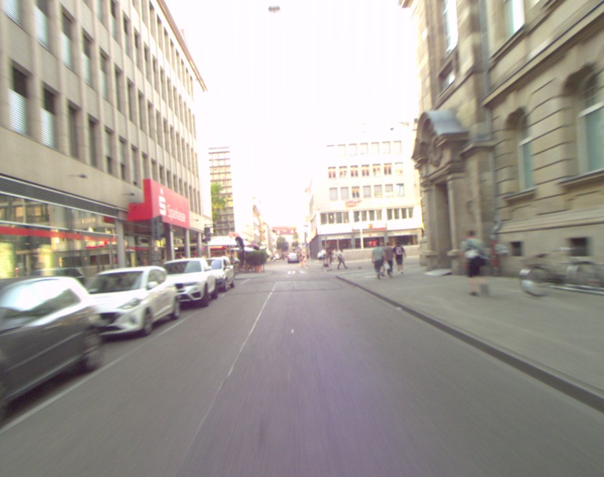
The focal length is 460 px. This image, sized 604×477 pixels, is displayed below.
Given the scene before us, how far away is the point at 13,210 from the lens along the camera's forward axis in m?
13.9

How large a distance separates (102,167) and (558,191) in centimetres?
1688

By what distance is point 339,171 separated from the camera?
69.9 meters

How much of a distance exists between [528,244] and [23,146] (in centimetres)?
1558

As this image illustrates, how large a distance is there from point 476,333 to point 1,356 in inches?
277

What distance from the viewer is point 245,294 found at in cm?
1902

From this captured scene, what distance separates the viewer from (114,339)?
8923 mm

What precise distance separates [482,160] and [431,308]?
8067 mm

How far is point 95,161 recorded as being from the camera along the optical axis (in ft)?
63.6

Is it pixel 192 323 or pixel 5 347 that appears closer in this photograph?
pixel 5 347

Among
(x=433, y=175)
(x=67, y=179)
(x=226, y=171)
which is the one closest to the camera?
(x=67, y=179)

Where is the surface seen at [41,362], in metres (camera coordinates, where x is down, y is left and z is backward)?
(1.45, 3.03, -5.20)

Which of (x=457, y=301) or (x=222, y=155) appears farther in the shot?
(x=222, y=155)

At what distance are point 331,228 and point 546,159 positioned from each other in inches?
2199

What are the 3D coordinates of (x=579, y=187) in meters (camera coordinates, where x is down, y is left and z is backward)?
(-1.28, -7.15, -12.24)

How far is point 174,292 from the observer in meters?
12.1

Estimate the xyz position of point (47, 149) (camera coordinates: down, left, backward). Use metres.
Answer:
(-2.90, 8.42, -15.08)

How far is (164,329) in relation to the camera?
1119 centimetres

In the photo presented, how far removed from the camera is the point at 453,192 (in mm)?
18437

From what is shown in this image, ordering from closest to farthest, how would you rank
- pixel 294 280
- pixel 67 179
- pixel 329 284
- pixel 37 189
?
pixel 37 189, pixel 67 179, pixel 329 284, pixel 294 280

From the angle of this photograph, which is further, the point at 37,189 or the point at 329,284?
the point at 329,284

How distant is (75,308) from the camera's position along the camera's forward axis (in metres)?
6.50

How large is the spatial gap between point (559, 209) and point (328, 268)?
26201mm
